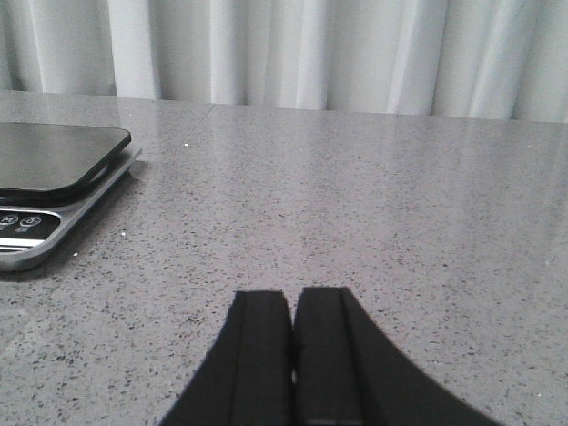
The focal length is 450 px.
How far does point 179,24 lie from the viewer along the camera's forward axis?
2.199ft

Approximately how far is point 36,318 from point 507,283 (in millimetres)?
280

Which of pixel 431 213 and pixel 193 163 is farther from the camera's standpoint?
pixel 193 163

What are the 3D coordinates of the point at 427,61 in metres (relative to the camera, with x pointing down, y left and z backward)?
(-0.224, -0.212, -0.663)

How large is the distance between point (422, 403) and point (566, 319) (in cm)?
24.5

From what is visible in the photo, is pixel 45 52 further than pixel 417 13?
Yes

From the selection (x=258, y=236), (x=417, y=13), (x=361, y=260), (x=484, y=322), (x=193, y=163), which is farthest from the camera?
(x=417, y=13)

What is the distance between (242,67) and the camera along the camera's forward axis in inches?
27.01

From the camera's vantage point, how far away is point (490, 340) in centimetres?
24.4

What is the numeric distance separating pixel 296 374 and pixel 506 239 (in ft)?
1.020

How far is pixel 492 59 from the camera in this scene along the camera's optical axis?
2.126 ft

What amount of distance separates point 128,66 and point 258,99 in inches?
8.02

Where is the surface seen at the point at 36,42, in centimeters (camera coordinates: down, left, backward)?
(-25.6, 37.0, -66.9)

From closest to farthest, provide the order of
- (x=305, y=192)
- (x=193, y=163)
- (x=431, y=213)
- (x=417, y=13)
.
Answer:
1. (x=431, y=213)
2. (x=305, y=192)
3. (x=193, y=163)
4. (x=417, y=13)

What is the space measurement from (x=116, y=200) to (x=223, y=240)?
4.37 inches

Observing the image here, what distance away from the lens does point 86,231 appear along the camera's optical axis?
325mm

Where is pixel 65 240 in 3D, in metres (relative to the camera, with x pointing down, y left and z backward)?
(0.019, 0.151, -0.311)

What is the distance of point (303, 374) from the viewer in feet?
0.261

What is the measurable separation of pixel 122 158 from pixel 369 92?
43.4 centimetres

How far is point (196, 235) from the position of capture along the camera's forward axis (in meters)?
0.328

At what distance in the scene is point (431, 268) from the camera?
30.4cm

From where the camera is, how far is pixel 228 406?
2.71 inches

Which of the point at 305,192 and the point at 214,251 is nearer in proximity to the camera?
the point at 214,251
